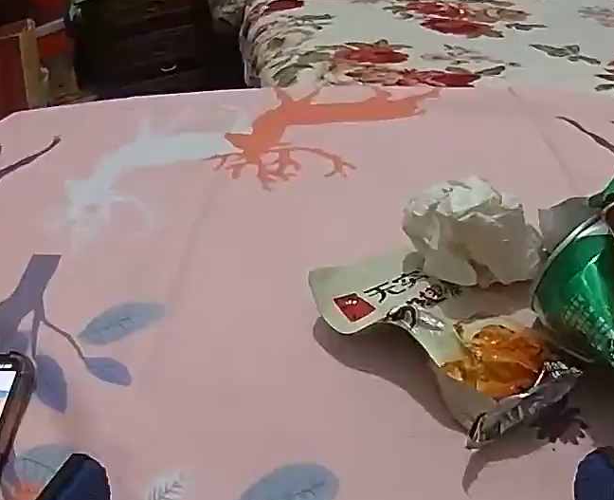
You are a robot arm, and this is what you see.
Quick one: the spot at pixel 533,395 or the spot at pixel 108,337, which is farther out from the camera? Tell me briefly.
I'd go with the spot at pixel 108,337.
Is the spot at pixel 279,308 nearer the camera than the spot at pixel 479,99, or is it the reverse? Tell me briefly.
Closer: the spot at pixel 279,308
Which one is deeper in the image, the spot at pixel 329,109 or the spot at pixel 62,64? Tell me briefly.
The spot at pixel 62,64 is the more distant one.
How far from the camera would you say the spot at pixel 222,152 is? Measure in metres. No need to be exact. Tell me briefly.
Roughly 0.44 meters from the viewpoint.
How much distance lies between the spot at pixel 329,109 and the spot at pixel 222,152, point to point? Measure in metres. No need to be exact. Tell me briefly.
About 0.11 meters.
